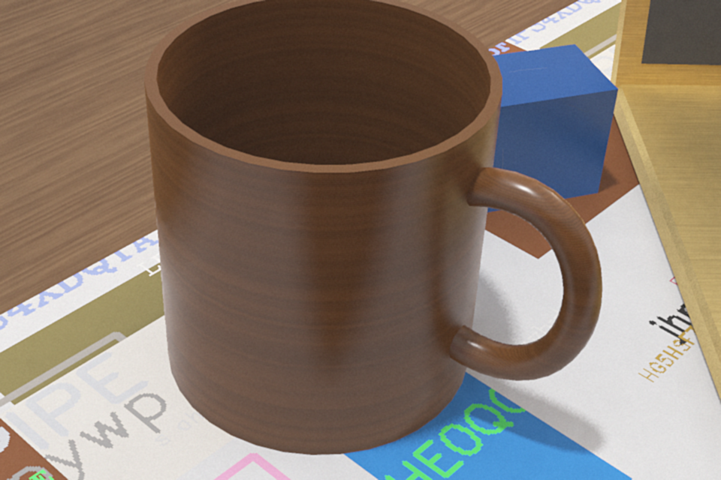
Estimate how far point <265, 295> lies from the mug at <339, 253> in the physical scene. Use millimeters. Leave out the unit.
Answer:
23
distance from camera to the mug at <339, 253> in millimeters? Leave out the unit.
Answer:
280
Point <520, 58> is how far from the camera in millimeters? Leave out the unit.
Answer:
413
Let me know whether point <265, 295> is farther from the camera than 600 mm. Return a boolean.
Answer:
false
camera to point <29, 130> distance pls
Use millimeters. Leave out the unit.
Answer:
1826
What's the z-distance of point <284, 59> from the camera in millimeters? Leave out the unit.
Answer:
344
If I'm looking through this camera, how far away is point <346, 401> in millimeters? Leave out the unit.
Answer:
311
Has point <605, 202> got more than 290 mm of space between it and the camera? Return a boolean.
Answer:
true
